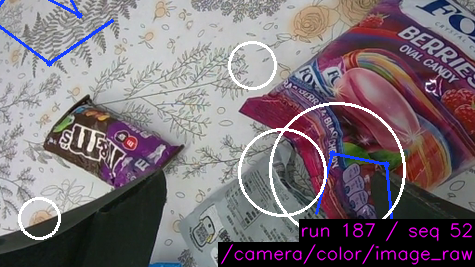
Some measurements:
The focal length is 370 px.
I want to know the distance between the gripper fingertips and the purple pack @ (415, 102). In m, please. 0.086 meters.
